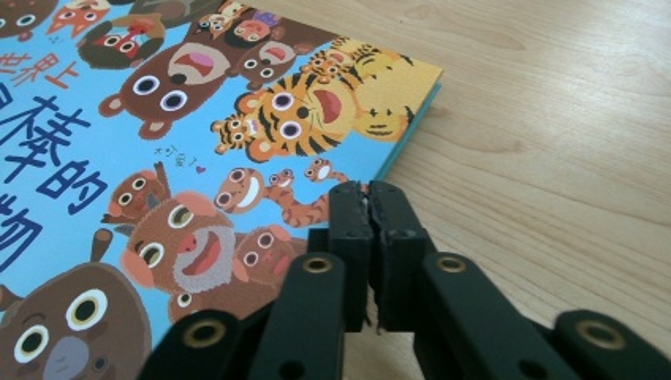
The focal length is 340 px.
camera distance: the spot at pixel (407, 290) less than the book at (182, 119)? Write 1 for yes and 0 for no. 1
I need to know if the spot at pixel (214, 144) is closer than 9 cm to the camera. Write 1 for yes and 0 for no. 0
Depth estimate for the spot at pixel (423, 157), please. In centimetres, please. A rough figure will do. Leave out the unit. 14
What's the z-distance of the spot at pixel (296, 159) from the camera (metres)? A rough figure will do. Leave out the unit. 0.12
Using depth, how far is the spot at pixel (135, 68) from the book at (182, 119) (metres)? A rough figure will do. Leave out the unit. 0.04
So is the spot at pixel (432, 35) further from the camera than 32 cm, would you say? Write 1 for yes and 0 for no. 0
